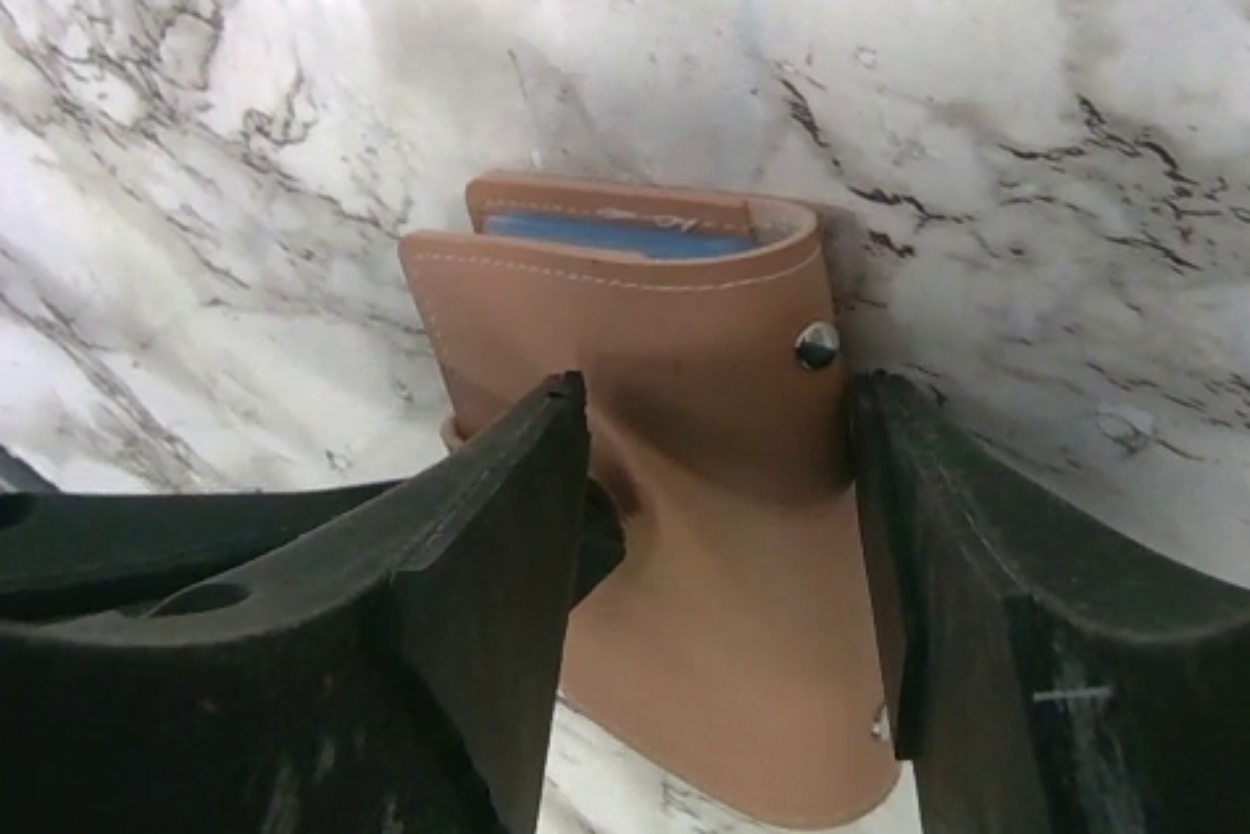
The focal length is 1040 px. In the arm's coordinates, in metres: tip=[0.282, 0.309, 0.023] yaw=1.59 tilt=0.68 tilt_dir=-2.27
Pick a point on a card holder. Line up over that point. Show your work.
Card holder: pixel (682, 390)
Spot straight below the gripper: (728, 400)
Error right in the image: about 0.000 m
Error up in the image: about 0.007 m
Image right, in the arm's axes = (cos(yaw), sin(yaw)) = (cos(1.59), sin(1.59)) = (-0.019, 1.000)
Image up, in the arm's axes = (-sin(yaw), cos(yaw)) = (-1.000, -0.019)
Move = error right * image right + error up * image up = 0.000 * (-0.019, 1.000) + 0.007 * (-1.000, -0.019) = (-0.007, 0.000) m
New position = tip + move = (0.282, 0.309) + (-0.007, 0.000) = (0.275, 0.309) m
Distance to move = sqrt((-0.007)^2 + 0.000^2) = 0.007 m
Lined up already (within 0.02 m)? 0.007 < 0.02, so yes
